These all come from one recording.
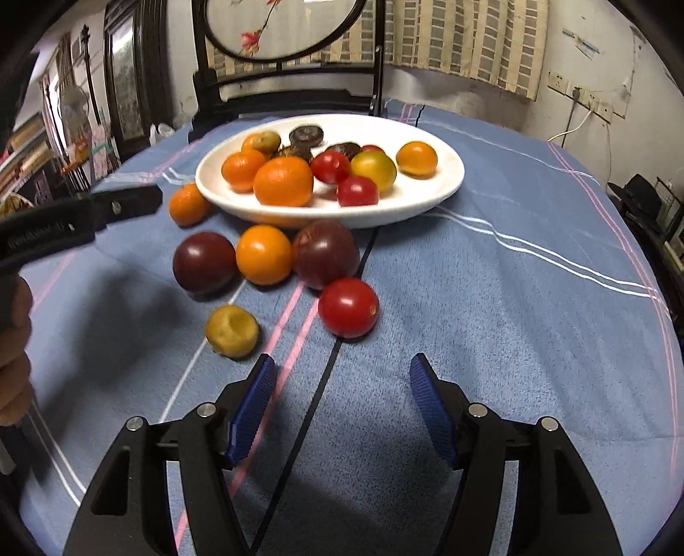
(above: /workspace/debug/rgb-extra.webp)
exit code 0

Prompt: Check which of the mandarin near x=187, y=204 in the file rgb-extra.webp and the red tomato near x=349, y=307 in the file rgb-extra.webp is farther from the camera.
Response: the mandarin

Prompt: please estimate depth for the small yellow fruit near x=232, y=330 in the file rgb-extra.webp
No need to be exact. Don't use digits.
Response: twelve centimetres

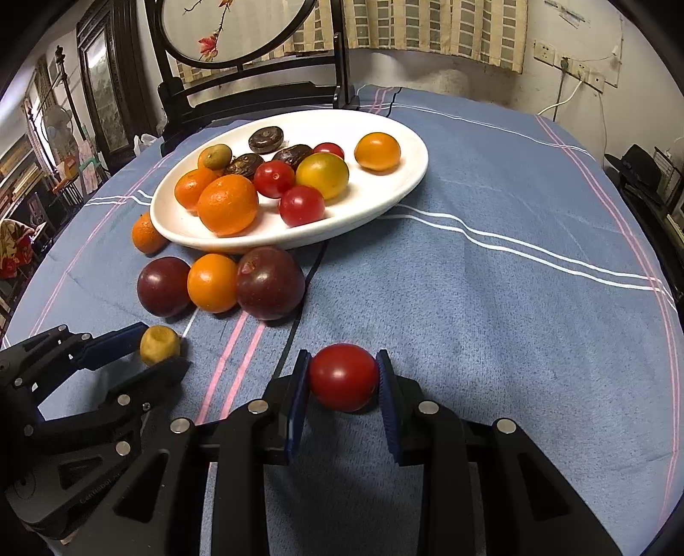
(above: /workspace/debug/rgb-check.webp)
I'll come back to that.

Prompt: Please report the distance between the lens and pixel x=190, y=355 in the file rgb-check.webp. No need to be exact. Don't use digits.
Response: fourteen centimetres

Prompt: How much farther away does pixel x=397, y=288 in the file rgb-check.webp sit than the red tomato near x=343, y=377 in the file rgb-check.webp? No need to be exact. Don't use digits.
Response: five centimetres

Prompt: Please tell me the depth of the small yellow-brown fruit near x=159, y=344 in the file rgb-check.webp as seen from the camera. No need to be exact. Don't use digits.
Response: twelve centimetres

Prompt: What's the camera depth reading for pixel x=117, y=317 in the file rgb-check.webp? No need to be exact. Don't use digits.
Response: sixteen centimetres

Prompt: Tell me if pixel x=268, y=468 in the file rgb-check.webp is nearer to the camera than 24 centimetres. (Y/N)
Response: Y

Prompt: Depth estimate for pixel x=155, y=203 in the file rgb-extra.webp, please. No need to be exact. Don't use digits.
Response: twelve centimetres

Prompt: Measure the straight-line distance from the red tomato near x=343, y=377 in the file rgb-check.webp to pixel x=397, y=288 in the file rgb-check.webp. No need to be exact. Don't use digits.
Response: seven centimetres

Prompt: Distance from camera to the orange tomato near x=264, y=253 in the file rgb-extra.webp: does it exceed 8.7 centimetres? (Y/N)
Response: Y

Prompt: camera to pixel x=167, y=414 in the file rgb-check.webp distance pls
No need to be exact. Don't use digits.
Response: eleven centimetres

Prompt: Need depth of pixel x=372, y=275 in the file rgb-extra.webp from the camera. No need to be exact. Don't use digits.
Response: sixteen centimetres

